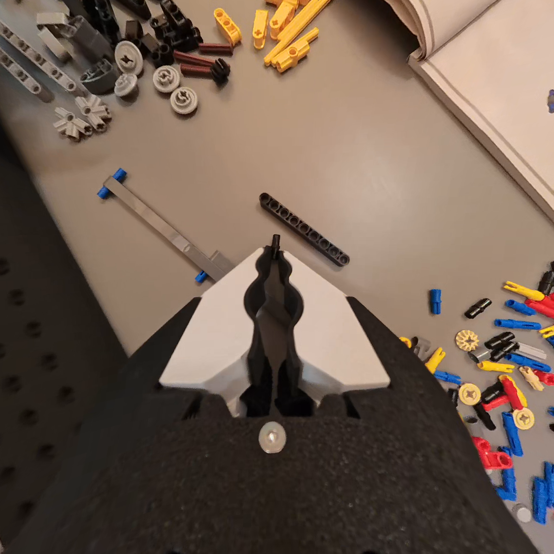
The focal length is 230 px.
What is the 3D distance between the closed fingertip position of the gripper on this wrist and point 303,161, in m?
0.067

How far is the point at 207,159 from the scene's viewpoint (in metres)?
0.161

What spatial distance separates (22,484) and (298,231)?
0.695ft

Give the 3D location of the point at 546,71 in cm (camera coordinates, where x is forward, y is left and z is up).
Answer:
(15.3, -17.8, 13.5)

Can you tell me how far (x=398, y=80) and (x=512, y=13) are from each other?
8.6cm

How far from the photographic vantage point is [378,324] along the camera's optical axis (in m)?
0.083

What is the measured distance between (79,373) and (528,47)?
0.350 m

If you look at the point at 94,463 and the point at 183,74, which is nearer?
the point at 94,463

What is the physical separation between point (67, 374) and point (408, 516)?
17.1 cm

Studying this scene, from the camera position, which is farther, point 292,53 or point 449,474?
point 292,53

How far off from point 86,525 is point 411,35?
0.275 meters

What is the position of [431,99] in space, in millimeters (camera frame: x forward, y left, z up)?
(159, -106, 122)

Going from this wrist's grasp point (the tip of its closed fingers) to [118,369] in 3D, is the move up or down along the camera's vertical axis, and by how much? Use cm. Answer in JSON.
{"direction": "down", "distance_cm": 7.2}

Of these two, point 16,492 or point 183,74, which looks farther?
point 183,74

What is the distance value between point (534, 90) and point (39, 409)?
362mm

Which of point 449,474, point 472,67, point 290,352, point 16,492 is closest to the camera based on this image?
point 449,474

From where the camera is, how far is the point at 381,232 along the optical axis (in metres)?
0.154

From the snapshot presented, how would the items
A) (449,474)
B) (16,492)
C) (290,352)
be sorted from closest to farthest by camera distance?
(449,474)
(290,352)
(16,492)

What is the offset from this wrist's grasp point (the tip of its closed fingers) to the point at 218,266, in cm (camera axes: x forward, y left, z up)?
(-0.3, 3.7, -0.8)

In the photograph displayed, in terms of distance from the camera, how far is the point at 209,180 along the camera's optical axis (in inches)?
6.29

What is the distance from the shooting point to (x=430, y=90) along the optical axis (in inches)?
6.30

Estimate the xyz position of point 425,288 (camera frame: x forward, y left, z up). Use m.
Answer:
(0.151, -0.096, -0.007)

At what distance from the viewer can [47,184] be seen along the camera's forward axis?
0.530ft

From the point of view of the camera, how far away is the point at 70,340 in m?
0.136

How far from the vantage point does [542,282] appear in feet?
0.484

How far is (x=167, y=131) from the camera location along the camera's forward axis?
16.3 centimetres

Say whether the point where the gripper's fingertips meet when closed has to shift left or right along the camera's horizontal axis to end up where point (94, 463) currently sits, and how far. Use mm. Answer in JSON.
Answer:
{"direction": "left", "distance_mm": 38}
